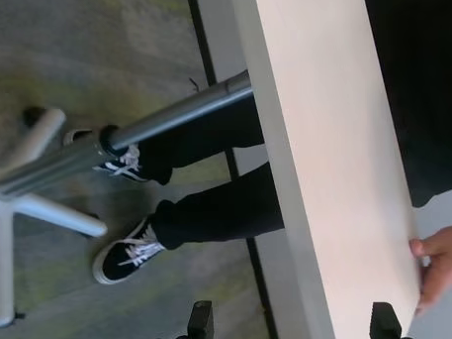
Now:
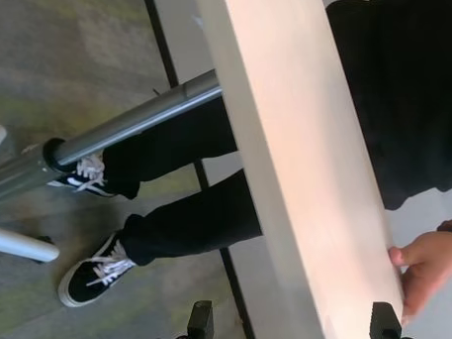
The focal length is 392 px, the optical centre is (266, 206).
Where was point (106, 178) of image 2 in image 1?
[141, 164]
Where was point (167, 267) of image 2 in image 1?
[194, 252]
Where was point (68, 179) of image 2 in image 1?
[106, 164]
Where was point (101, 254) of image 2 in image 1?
[133, 236]
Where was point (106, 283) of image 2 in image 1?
[136, 264]
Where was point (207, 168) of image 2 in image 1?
[237, 157]
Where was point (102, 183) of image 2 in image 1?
[137, 169]
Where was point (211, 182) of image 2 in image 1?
[240, 172]
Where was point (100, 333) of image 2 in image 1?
[128, 311]
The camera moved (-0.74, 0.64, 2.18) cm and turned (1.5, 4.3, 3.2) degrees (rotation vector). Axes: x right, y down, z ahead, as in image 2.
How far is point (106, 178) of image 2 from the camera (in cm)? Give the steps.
Match in image 1: (141, 164)
Lens distortion: small
Corrected for the turn = (141, 164) rotated by (-1.5, -4.3, -3.2) degrees = (106, 181)
Parallax in y = 181 - 178 = 3 px, too small to triangulate
Estimated depth ~ 103.1 cm
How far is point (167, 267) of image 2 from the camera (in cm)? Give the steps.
Match in image 1: (194, 252)
Lens distortion: small
Corrected for the turn = (194, 252) rotated by (-1.5, -4.3, -3.2) degrees = (166, 268)
Parallax in x = 166 - 167 = -1 px, too small to triangulate
Estimated depth ~ 131.2 cm
